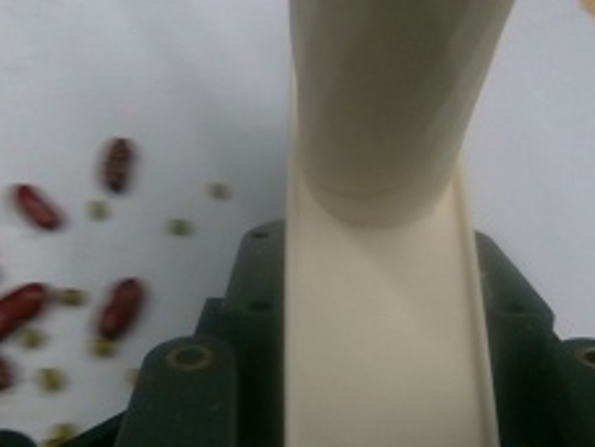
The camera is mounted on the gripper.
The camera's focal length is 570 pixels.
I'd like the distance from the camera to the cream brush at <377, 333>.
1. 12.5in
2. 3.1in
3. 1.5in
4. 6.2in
2.
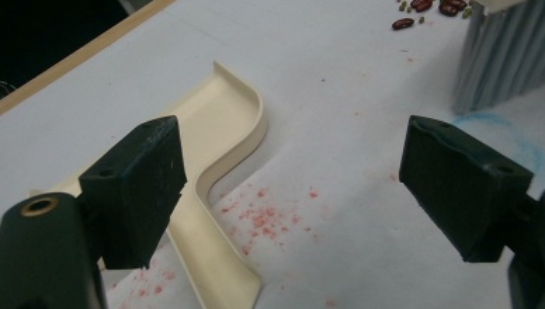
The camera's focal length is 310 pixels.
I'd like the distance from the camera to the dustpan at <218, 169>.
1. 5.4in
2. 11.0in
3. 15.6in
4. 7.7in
4.
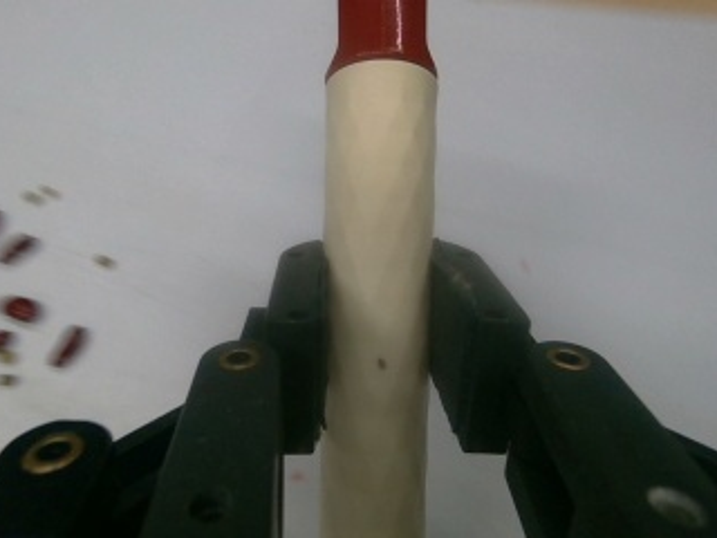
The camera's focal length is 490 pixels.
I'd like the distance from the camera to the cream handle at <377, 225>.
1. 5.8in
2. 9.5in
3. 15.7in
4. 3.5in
4.
